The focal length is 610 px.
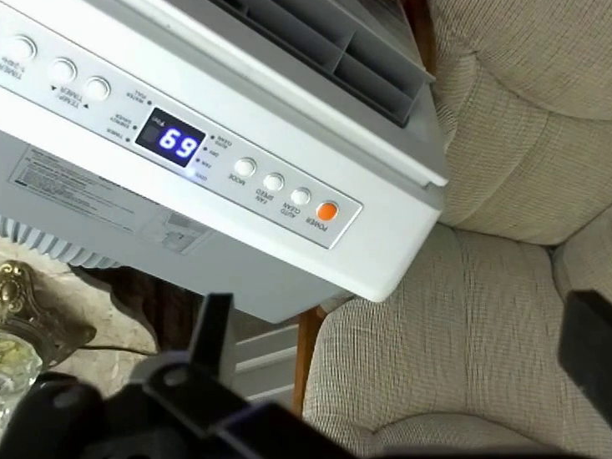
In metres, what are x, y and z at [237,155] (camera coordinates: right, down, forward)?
(-0.050, -0.054, 0.446)

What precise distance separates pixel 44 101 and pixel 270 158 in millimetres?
158

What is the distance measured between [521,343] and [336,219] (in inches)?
25.40

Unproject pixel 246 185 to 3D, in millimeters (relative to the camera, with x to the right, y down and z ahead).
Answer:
(-45, -33, 458)

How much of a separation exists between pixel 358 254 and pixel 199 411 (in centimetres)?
41.7

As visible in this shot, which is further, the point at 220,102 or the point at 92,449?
the point at 220,102

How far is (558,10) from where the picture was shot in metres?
0.823

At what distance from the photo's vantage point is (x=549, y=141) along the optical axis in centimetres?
96.3

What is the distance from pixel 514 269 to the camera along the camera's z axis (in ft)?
3.578

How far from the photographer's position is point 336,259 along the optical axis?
1.681ft

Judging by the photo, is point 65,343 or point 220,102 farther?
point 65,343

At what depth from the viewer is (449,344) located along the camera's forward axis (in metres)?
0.974

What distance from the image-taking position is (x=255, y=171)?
45.4 centimetres

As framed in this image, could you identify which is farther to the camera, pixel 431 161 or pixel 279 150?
pixel 431 161

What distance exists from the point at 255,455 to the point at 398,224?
1.426 ft

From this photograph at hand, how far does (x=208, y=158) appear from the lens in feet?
1.444

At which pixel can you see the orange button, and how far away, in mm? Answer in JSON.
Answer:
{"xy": [327, 211], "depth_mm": 487}

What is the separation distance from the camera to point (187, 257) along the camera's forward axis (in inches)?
21.19
